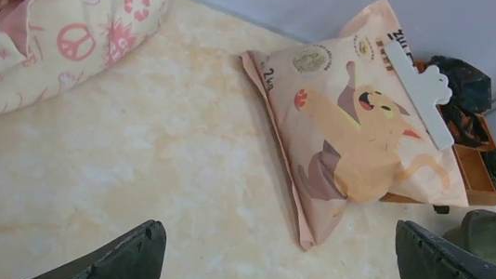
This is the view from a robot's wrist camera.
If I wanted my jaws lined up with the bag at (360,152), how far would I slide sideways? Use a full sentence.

Centering the tool tip on the bag at (360,152) calls for a sideways translation of 3.4 inches to the right.

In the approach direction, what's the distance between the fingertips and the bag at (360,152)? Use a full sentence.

The axial distance from the jaws to the bag at (360,152) is 8.4 inches.

